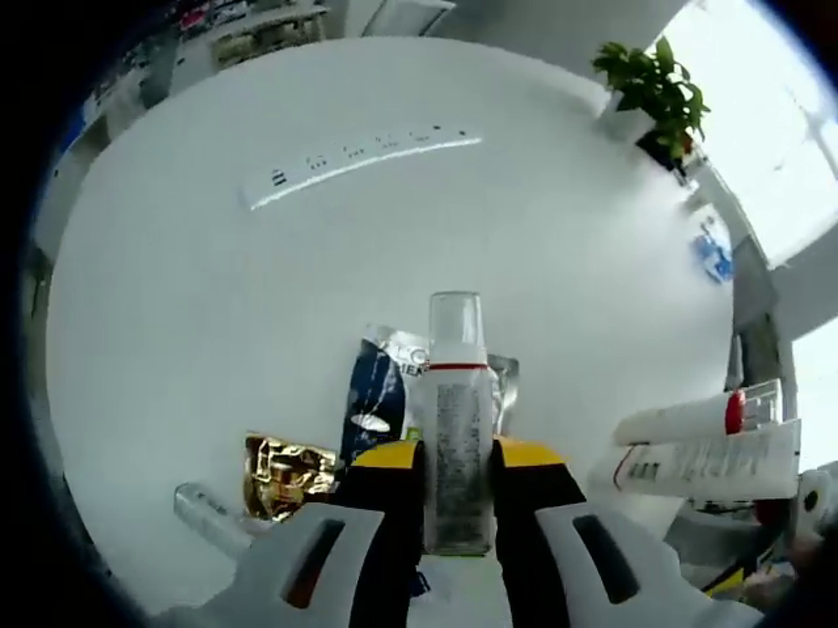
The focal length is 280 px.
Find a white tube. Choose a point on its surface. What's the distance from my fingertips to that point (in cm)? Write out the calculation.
Where the fingertips would meet: at (440, 429), depth ≈ 12.4 cm
White tube: at (455, 380), depth ≈ 10.1 cm
Ahead = object depth − fingertip depth = 10.1 − 12.4 = -2.3 cm
Right of the fingertips ≈ 0.6 cm
Down from the fingertips ≈ -2.9 cm
Straight-line distance = √(ahead² + right² + down²) = √((-2.3)² + 0.6² + (-2.9)²) = 3.7 cm
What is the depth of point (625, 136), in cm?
51.5
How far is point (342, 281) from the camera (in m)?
0.193
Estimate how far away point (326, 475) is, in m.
0.146
